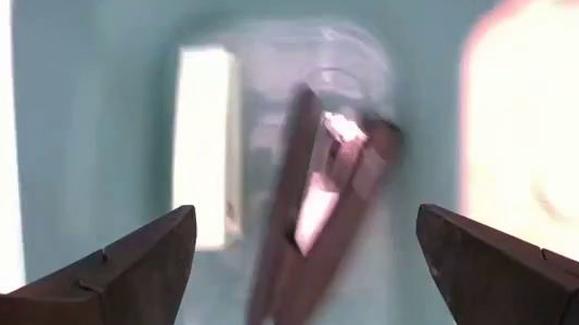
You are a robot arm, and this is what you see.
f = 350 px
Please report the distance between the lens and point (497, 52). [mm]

233

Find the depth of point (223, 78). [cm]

21.3

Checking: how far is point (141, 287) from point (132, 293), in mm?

3

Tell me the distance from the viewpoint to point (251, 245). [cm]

25.1

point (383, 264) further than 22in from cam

No

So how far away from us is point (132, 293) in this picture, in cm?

6.9

